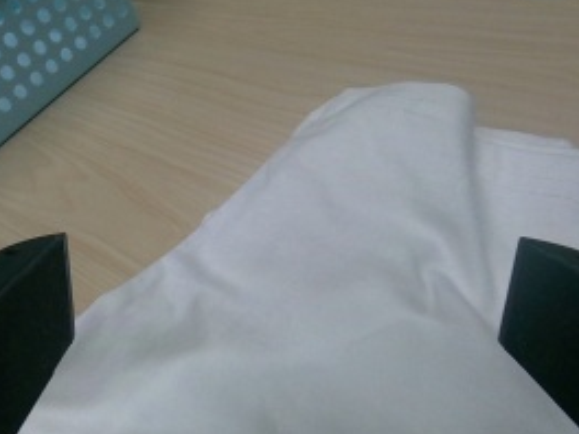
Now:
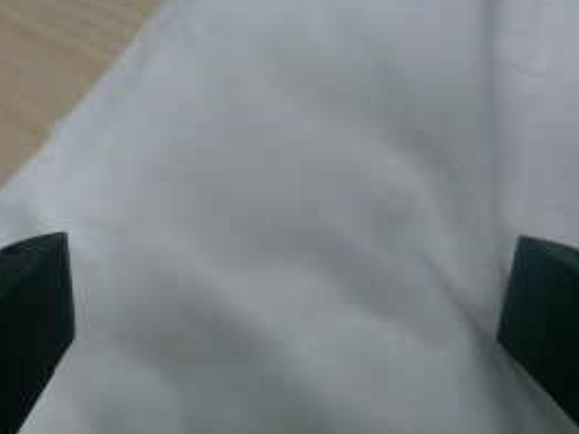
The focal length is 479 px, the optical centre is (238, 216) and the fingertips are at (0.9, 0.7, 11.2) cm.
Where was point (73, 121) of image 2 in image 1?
[224, 209]
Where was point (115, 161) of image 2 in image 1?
[253, 229]
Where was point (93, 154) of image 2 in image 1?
[238, 225]
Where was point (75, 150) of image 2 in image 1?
[226, 224]
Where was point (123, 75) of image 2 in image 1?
[258, 184]
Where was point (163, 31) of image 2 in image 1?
[282, 161]
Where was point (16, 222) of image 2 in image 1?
[187, 264]
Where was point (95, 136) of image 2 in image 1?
[239, 216]
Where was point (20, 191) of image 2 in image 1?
[190, 247]
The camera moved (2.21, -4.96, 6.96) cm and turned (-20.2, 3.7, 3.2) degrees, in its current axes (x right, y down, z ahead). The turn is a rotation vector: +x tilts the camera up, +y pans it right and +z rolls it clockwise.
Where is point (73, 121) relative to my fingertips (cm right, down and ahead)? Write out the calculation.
In image 1: (224, 209)
Lens distortion: small
Corrected for the turn = (224, 209) rotated by (20.2, -3.7, -3.2) degrees = (185, 33)
Parallax in x = 185 - 73 = 112 px
Pixels from centre = 185 - 238 = -53 px
Depth = (focal length * move right - pixels from centre * move ahead) / parallax = (479 * 2.21 - (-53) * 6.96) / 112 = (1058.59 - (-368.88)) / 112 = 1427.47 / 112 = 12.7 cm
Right of the camera = (x - centre x) * depth / focal length = (73 - 238) * 12.7 / 479 = -4.4 cm
Down from the camera = (y - centre y) * depth / focal length = (121 - 216) * 12.7 / 479 = -2.5 cm
From the fingertips = (right, down, depth) - fingertips = (-4.4, -2.5, 12.7) - (0.9, 0.7, 11.2) = (-5.3, -3.2, 1.5) cm
Between the fingers? no
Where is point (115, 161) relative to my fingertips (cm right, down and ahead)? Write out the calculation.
In image 1: (253, 229)
Lens distortion: small
Corrected for the turn = (253, 229) rotated by (20.2, -3.7, -3.2) degrees = (218, 54)
Parallax in y = 54 - 161 = -107 px
Pixels from centre = 54 - 216 = -162 px
Depth = (focal length * move down - pixels from centre * move ahead) / parallax = (479 * (-4.96) - (-162) * 6.96) / (-107) = (-2375.84 - (-1127.52)) / (-107) = -1248.32 / (-107) = 11.7 cm
Right of the camera = (x - centre x) * depth / focal length = (115 - 238) * 11.7 / 479 = -3.0 cm
Down from the camera = (y - centre y) * depth / focal length = (161 - 216) * 11.7 / 479 = -1.3 cm
From the fingertips = (right, down, depth) - fingertips = (-3.0, -1.3, 11.7) - (0.9, 0.7, 11.2) = (-3.9, -2.0, 0.5) cm
Between the fingers? maybe
